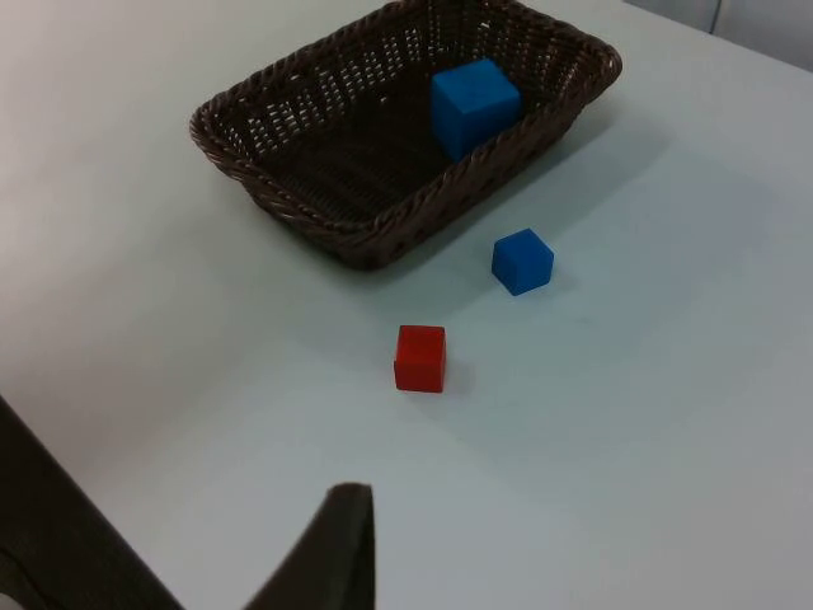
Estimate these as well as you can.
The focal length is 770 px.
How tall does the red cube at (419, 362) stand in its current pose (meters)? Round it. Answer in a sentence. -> I'd say 0.03 m.
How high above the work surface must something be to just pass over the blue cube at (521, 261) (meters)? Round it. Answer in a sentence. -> It reaches 0.03 m.
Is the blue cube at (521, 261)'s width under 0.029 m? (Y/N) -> N
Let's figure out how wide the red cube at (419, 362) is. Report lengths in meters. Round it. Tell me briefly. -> 0.03 m
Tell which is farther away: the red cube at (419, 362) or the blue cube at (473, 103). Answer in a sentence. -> The blue cube is further.
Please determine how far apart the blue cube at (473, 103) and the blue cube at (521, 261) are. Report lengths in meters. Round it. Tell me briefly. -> 0.13 m or so.
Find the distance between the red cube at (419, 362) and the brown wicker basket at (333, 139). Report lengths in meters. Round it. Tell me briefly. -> Approximately 0.25 m.
